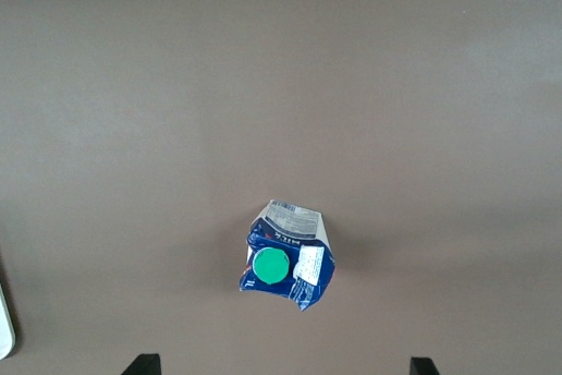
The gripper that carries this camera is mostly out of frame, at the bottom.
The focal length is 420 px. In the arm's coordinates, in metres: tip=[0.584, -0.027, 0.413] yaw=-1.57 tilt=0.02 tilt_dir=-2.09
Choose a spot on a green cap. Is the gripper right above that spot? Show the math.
Green cap: at (269, 264)
Going straight down, the gripper lands at: (299, 248)
Gap right in the picture ~ -0.028 m
Gap up in the picture ~ -0.014 m
Picture right, in the arm's axes = (cos(yaw), sin(yaw)) = (cos(-1.57), sin(-1.57)) = (0.001, -1.000)
Picture up, in the arm's axes = (-sin(yaw), cos(yaw)) = (1.000, 0.001)
Move = gap right * picture right + gap up * picture up = -0.028 * (0.001, -1.000) + (-0.014) * (1.000, 0.001) = (-0.014, 0.028) m
Target = tip + move = (0.584, -0.027) + (-0.014, 0.028) = (0.570, 0.001) m
Distance to move = sqrt((-0.014)**2 + 0.028**2) = 0.031 m
Lined up (within 0.02 m)? 0.031 >= 0.02, so no
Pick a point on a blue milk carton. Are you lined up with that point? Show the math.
Blue milk carton: at (289, 253)
Going straight down, the gripper lands at: (299, 248)
Gap right in the picture ~ -0.009 m
Gap up in the picture ~ -0.005 m
Picture right, in the arm's axes = (cos(yaw), sin(yaw)) = (cos(-1.57), sin(-1.57)) = (0.001, -1.000)
Picture up, in the arm's axes = (-sin(yaw), cos(yaw)) = (1.000, 0.001)
Move = gap right * picture right + gap up * picture up = -0.009 * (0.001, -1.000) + (-0.005) * (1.000, 0.001) = (-0.005, 0.009) m
Target = tip + move = (0.584, -0.027) + (-0.005, 0.009) = (0.579, -0.018) m
Distance to move = sqrt((-0.005)**2 + 0.009**2) = 0.010 m
Lined up (within 0.02 m)? 0.010 < 0.02, so yes
